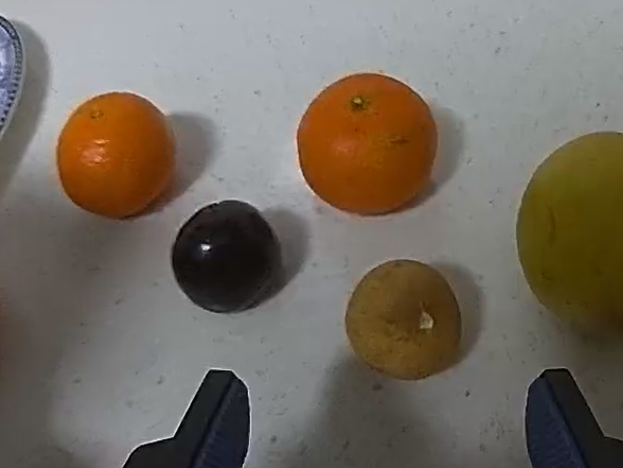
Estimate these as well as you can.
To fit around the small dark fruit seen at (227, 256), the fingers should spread 2.9 cm.
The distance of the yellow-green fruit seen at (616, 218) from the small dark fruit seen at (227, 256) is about 9.7 cm.
